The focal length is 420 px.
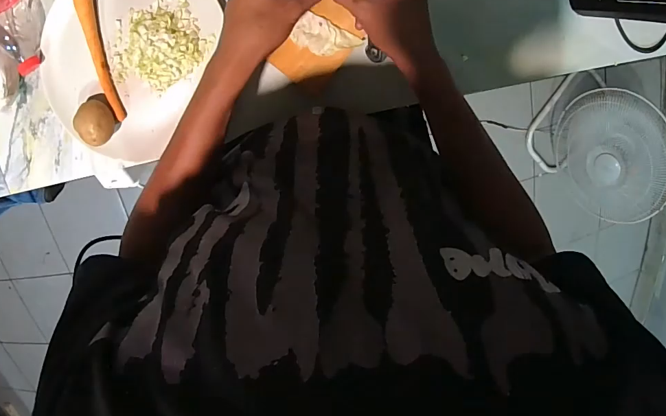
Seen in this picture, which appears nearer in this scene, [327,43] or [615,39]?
[327,43]

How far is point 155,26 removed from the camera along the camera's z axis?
42.0cm

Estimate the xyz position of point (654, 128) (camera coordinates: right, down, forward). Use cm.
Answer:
(102.7, -20.9, 104.5)

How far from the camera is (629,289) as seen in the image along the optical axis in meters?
2.08

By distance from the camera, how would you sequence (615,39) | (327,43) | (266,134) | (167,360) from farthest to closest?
(615,39), (327,43), (266,134), (167,360)

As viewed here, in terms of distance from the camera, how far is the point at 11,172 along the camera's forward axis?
1.617 ft

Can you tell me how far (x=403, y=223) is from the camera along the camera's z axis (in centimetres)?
28.6

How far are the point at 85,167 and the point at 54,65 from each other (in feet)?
0.48

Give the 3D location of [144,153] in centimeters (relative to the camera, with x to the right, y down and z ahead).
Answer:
(-24.1, -6.4, 50.0)

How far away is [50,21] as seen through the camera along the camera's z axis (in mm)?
398

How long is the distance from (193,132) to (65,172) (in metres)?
0.29

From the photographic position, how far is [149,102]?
472mm

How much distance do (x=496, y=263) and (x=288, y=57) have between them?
13.14 inches

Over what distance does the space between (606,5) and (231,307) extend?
1.776 feet

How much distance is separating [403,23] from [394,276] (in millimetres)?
232

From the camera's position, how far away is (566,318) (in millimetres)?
217

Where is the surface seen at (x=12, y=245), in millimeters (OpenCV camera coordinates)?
(-1449, 238, 1517)

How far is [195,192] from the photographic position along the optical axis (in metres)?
0.37

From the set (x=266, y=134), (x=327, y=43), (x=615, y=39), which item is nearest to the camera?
(x=266, y=134)

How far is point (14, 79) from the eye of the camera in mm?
415

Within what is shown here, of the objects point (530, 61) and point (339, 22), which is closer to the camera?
point (339, 22)

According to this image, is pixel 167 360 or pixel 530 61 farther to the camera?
pixel 530 61

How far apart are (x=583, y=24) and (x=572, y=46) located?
0.04 m
